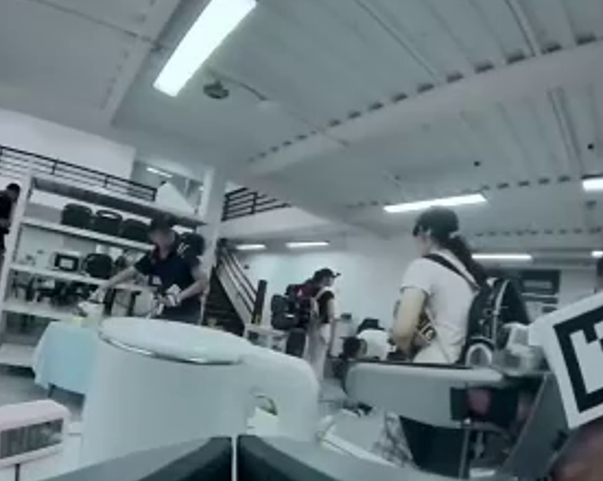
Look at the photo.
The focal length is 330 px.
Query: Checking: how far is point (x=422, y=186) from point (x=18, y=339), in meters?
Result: Just about 5.037 meters.
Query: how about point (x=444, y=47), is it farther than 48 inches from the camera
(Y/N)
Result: Y
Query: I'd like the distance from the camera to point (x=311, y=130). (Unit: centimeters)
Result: Roughly 334.9 centimeters.
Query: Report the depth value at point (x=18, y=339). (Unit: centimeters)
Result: I'd say 250.3 centimeters.
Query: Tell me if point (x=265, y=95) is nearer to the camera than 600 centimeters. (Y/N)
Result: Y
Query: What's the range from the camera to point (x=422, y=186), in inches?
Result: It's 166.9 inches away.
